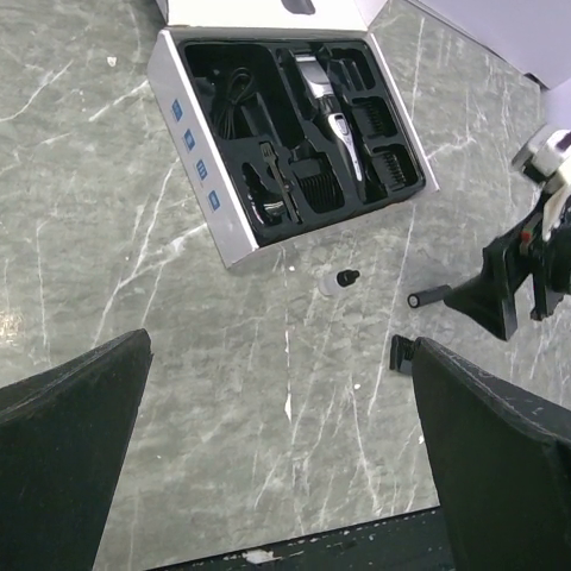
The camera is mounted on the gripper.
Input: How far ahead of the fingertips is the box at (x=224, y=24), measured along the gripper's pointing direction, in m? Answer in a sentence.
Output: Only counting the approach direction, the box at (x=224, y=24) is forward of the fingertip plane by 0.382 m.
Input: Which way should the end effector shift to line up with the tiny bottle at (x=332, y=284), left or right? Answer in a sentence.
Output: Relative to the end effector, the tiny bottle at (x=332, y=284) falls on the right.
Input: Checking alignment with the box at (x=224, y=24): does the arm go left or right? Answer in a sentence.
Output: For alignment with the box at (x=224, y=24), the direction of travel is left.
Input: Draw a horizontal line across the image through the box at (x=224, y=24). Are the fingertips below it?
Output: Yes.
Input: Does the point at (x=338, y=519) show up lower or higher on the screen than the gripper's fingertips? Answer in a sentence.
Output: In the 2D image, the point at (x=338, y=519) appears lower than the gripper's fingertips.
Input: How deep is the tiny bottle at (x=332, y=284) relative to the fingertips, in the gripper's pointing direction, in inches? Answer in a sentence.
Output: The fingertips would draw level with the tiny bottle at (x=332, y=284) after a forward move of 9.6 in.
